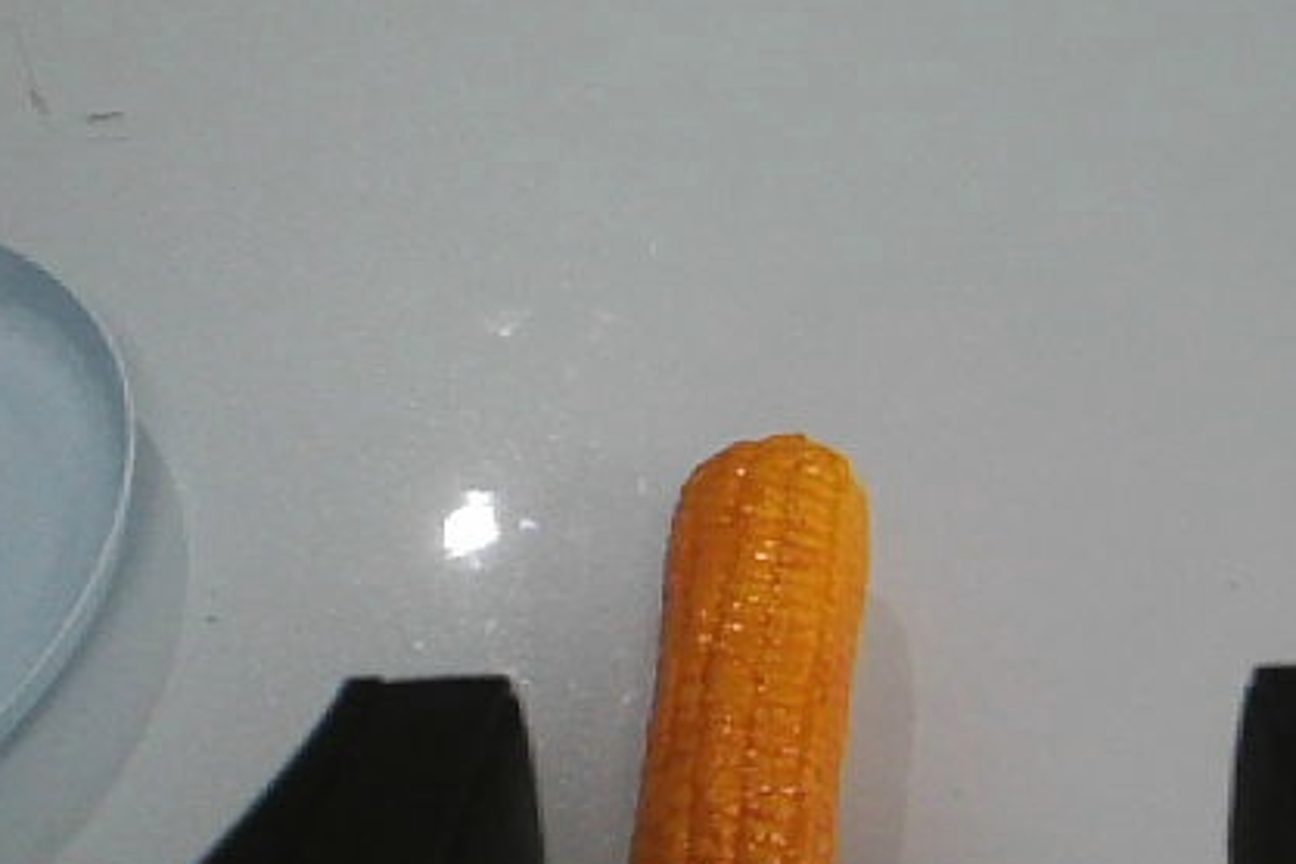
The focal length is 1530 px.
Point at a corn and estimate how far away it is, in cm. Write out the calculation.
Pixel: (766, 567)
Opposite edges: (649, 761), (837, 783)
Size in pixels = √((837 - 649)² + (783 - 761)²) = 189 px
Physical size ≈ 3.8 cm
Depth = focal length × physical size / size in pixels = 1530 × 3.8 / 189 = 30.8 cm
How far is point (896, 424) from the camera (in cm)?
39.4
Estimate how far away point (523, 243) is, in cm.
42.8
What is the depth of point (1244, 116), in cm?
46.2
